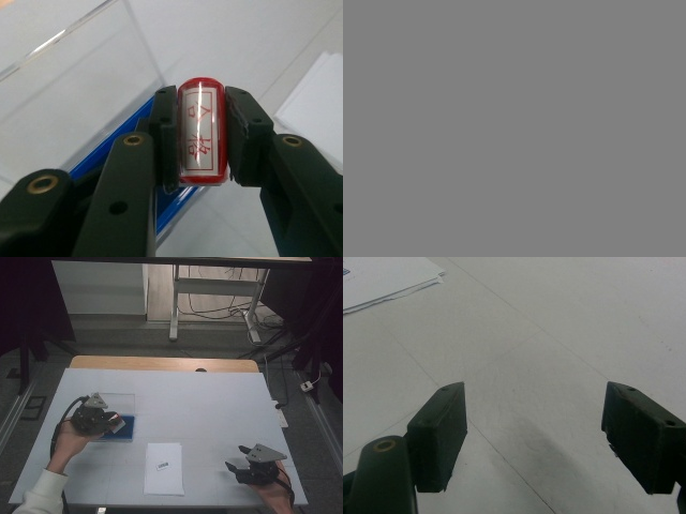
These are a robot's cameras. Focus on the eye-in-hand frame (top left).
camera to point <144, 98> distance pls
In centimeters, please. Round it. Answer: 23 centimeters.
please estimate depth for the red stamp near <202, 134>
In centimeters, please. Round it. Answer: 10 centimeters.
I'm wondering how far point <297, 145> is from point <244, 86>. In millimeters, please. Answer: 160 millimeters.
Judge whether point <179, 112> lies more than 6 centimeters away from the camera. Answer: Yes.
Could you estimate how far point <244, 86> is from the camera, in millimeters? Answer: 225 millimeters.
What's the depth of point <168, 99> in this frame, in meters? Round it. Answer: 0.10 meters.
